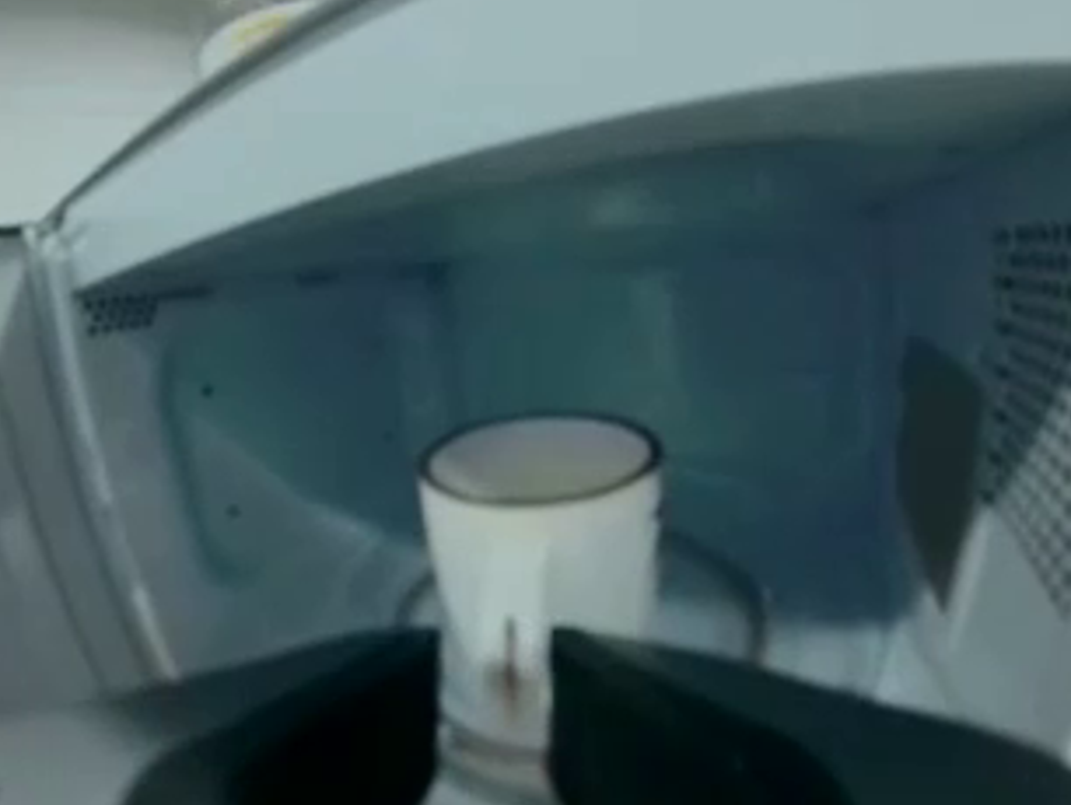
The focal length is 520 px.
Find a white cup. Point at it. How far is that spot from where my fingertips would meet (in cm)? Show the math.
Where the fingertips would meet: pixel (447, 625), depth: about 10.7 cm
White cup: pixel (533, 505), depth: about 13.7 cm
Forward = object depth - fingertip depth = 13.7 - 10.7 = 3.0 cm
Right of the fingertips: about 2.1 cm
Down from the fingertips: about -1.9 cm
Straight-line distance = sqrt(forward^2 + right^2 + down^2) = sqrt(3.0^2 + 2.1^2 + (-1.9)^2) = 4.1 cm
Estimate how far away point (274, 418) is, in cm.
26.9
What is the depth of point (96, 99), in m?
2.30
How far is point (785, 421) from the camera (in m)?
0.28
